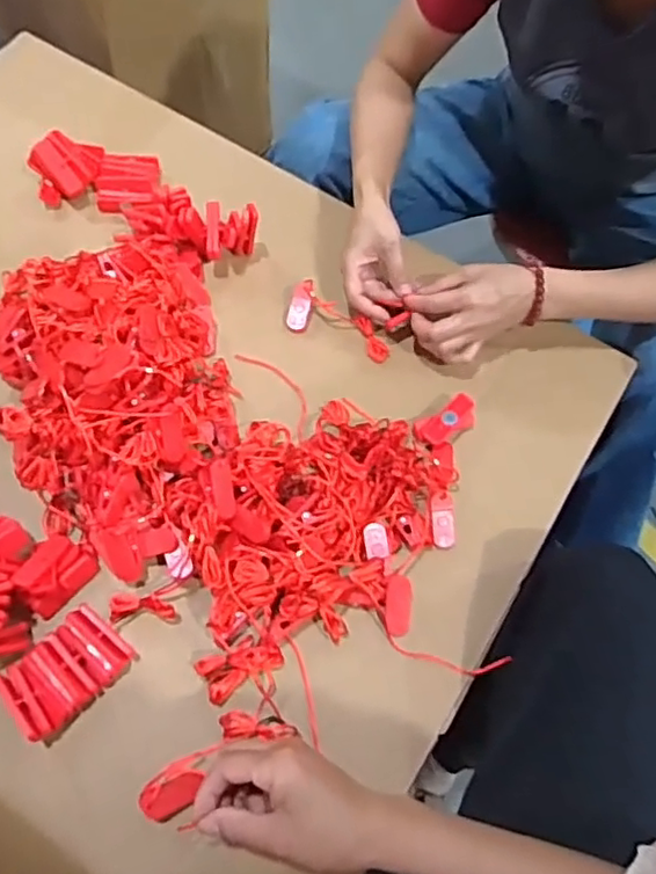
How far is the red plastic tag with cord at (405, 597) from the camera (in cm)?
58.4
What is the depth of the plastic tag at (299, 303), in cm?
69.8
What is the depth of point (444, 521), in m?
0.617
